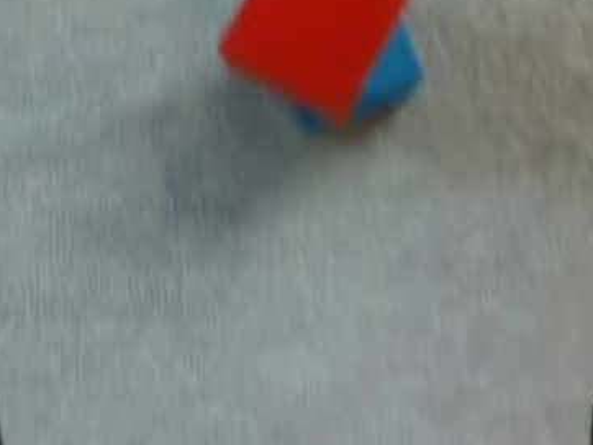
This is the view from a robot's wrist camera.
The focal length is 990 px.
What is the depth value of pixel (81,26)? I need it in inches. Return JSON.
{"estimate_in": 13}
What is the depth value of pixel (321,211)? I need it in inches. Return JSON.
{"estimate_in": 13}
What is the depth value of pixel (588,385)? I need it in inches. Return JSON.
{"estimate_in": 14}
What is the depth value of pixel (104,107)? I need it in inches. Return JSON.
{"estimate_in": 13}
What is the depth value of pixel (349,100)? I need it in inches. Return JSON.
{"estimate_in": 10}
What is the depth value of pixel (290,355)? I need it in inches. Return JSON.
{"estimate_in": 13}
